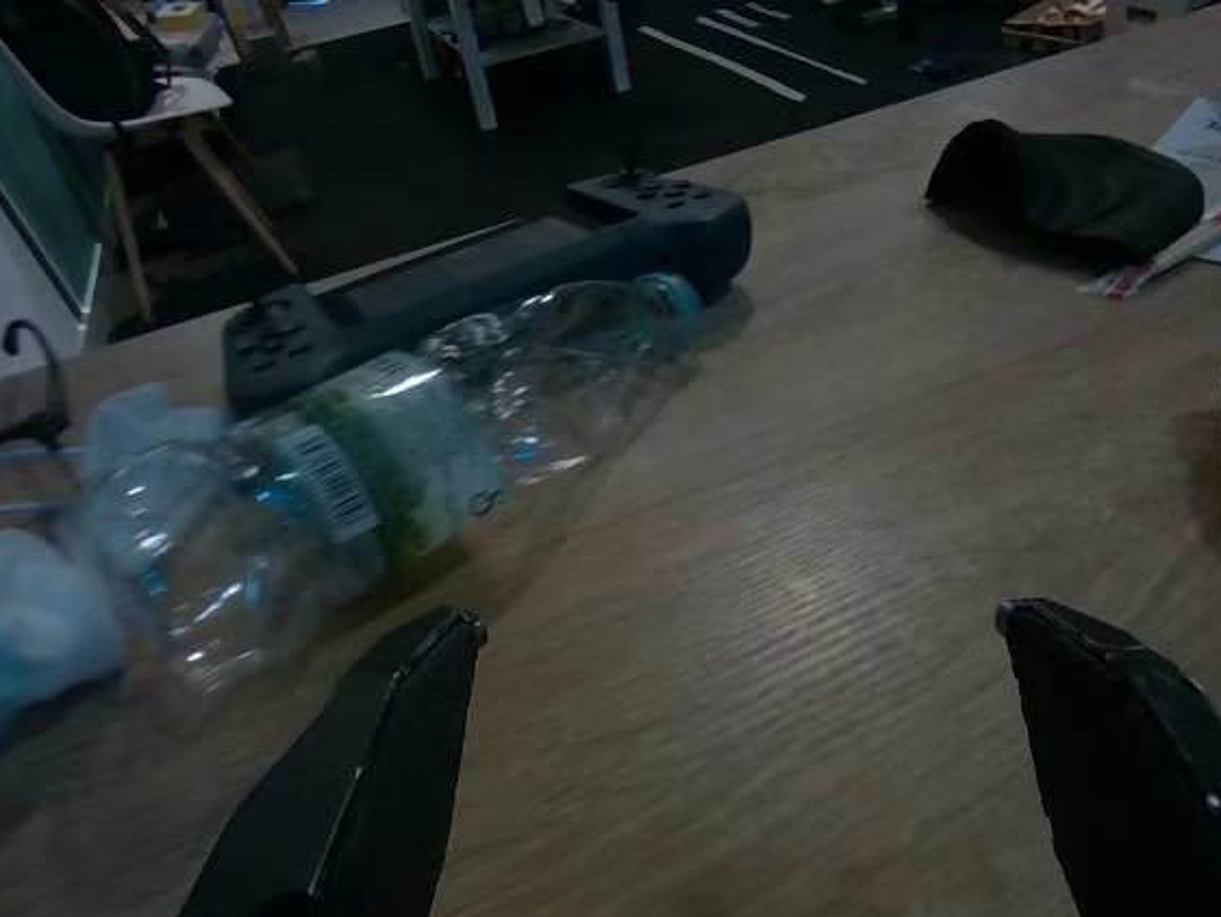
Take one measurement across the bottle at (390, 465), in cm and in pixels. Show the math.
Real size: about 20.7 cm
Endpoints: (119, 602), (698, 312)
Size in pixels = sqrt((698 - 119)^2 + (602 - 312)^2) = 648 px
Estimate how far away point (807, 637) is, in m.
0.23
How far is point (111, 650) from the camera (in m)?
0.24
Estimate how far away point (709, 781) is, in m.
0.20
